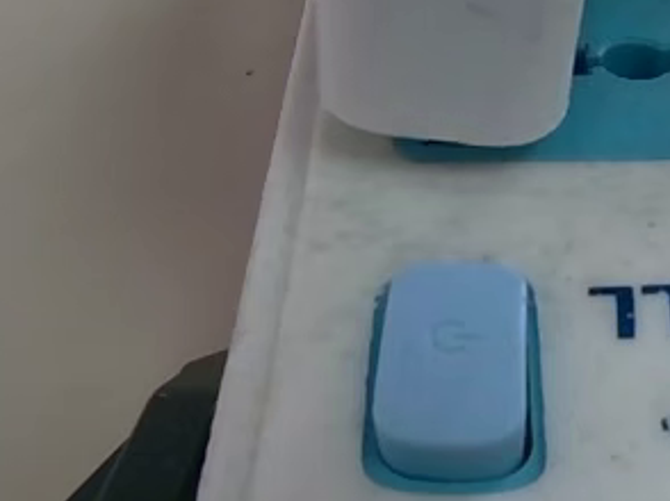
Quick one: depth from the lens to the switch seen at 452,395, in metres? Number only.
0.067
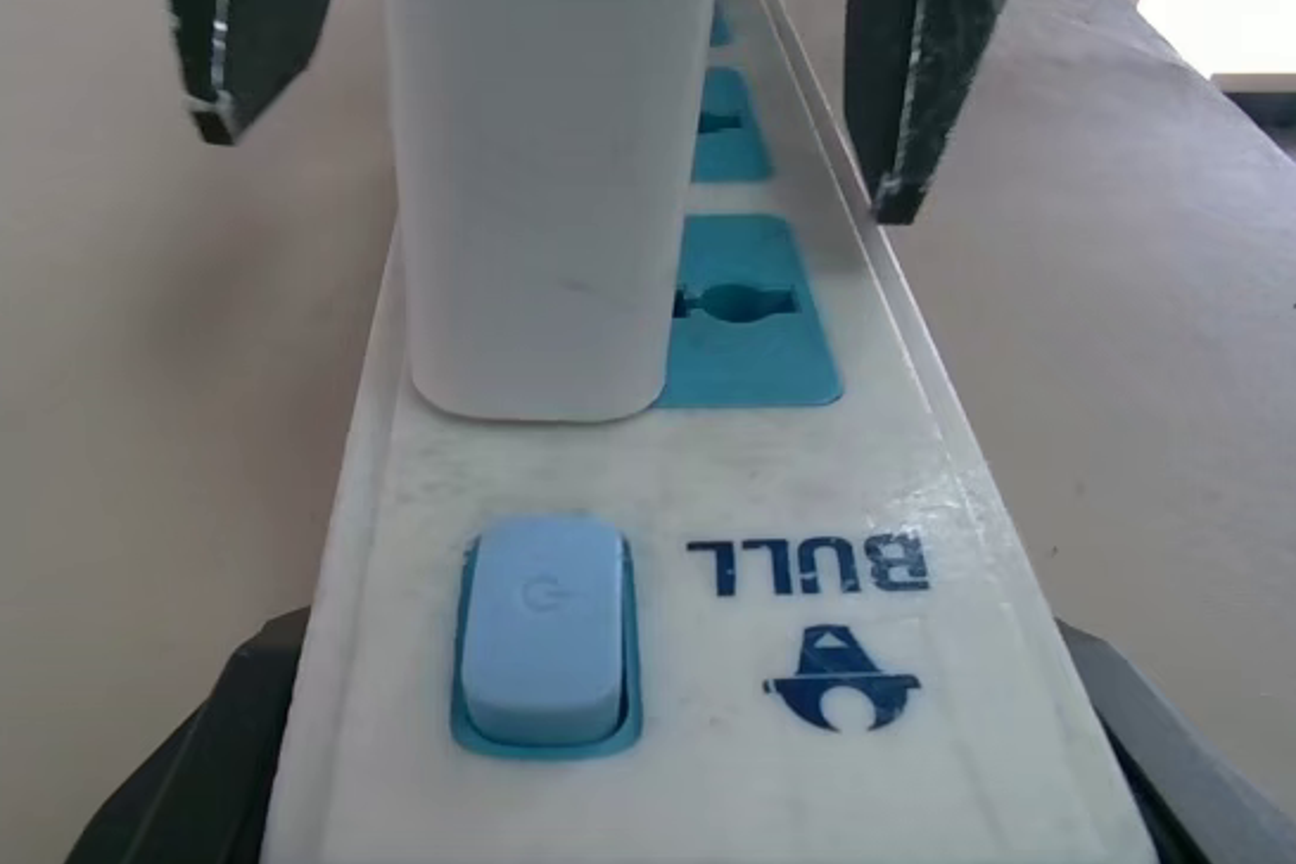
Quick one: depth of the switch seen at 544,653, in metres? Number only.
0.066
